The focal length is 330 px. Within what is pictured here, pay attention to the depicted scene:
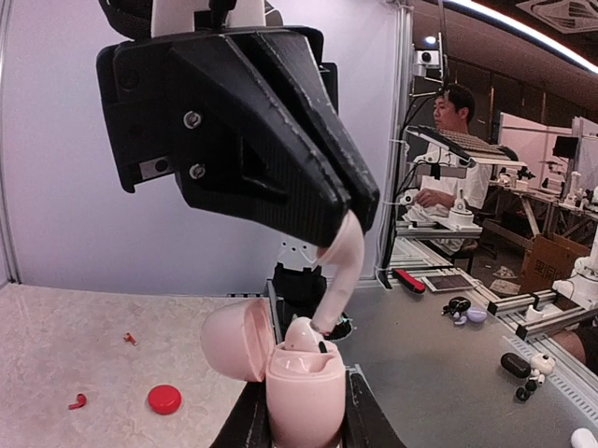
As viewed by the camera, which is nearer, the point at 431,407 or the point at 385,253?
the point at 431,407

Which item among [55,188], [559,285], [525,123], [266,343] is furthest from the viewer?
[525,123]

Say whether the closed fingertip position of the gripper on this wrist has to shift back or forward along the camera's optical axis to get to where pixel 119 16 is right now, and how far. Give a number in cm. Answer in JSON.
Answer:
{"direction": "forward", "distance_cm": 1.7}

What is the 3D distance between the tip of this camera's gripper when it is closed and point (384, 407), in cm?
41.1

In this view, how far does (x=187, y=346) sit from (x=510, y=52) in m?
4.193

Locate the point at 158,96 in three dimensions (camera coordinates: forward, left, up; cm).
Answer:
(10.3, 5.0, 4.5)

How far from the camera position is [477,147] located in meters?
0.688

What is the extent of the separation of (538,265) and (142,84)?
2905 mm

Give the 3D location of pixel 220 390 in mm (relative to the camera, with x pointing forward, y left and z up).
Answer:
(442, 120, -247)

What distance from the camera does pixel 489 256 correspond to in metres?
3.523

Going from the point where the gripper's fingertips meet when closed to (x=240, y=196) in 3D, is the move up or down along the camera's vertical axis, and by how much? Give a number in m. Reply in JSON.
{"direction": "up", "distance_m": 0.060}

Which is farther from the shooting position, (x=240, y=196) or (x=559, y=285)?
(x=559, y=285)

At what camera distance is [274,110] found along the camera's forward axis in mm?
82

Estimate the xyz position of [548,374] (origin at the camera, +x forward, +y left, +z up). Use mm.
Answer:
(450, -466, -281)

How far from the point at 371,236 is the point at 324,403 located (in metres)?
0.771

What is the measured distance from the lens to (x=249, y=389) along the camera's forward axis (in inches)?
3.24

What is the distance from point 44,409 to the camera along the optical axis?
0.322m

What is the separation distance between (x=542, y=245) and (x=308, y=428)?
2.877 m

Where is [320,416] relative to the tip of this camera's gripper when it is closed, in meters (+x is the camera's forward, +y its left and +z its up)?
(-0.024, -0.004, 0.005)

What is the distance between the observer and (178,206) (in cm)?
72.5

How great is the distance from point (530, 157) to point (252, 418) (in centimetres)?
415.1

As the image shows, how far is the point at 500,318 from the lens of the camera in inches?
25.80

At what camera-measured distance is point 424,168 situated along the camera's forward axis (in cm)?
77.9

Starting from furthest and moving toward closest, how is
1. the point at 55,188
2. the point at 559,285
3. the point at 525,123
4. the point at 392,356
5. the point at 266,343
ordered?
the point at 525,123, the point at 559,285, the point at 55,188, the point at 392,356, the point at 266,343

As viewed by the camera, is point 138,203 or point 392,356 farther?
point 138,203

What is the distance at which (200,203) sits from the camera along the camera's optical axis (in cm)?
11.6

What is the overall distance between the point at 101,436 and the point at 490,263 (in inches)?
151.12
